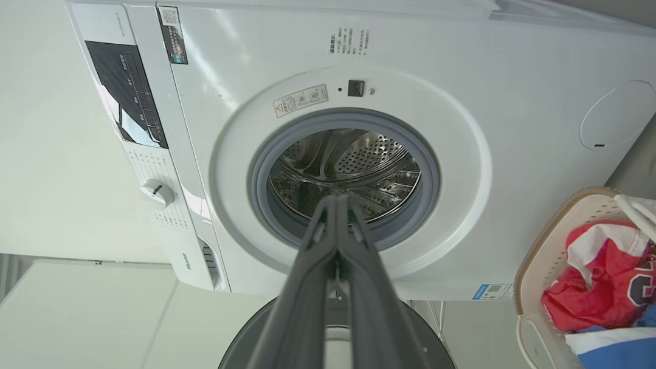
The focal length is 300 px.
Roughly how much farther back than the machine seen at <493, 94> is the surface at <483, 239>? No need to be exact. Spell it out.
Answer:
Eighteen centimetres.
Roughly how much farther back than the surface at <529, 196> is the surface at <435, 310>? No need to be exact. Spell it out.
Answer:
Eighty centimetres.
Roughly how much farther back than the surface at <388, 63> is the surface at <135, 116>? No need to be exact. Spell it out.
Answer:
Seven centimetres.
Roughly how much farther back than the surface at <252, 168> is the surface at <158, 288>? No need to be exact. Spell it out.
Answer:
Ninety-seven centimetres.
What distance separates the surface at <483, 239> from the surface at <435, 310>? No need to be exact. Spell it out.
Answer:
Eighty-eight centimetres.
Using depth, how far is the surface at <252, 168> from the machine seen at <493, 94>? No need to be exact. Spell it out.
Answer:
Thirty-eight centimetres.
